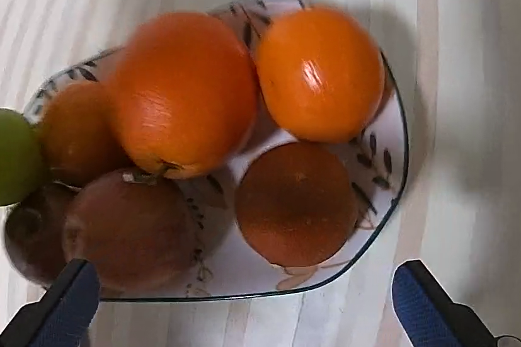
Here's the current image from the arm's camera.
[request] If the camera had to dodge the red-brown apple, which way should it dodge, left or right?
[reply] right
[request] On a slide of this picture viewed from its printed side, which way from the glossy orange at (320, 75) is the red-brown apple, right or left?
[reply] left
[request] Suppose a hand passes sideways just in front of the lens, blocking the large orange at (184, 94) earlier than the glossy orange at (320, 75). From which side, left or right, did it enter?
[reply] left
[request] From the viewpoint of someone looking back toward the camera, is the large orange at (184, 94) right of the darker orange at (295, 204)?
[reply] yes
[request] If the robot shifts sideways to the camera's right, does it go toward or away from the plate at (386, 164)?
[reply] toward
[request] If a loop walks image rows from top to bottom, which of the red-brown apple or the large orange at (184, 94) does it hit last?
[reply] the red-brown apple
